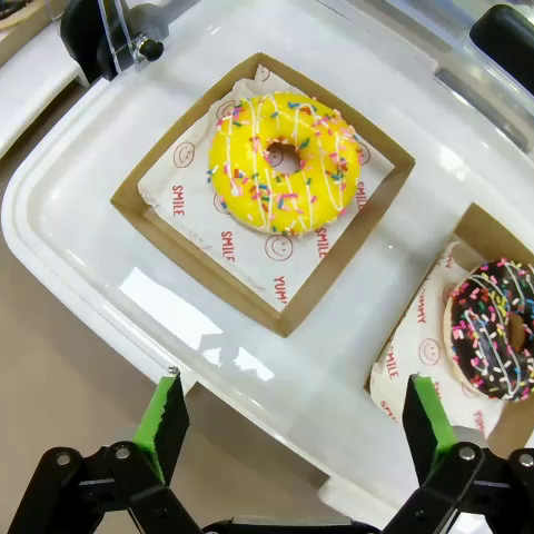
Between the box at [127, 200] and the donut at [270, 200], which one is actually smaller?
donut
I'm trying to figure out the layout here. Is the box at [127, 200] on the left or the right of the donut in the photo?
left
left or right: which way does the box at [127, 200] go to reach the tray at [295, 386]?
right
relative to the tray at [295, 386], is the box at [127, 200] down or up in the photo
up
In the image, to move the tray at [295, 386] to the donut, is the direction down or up?
up
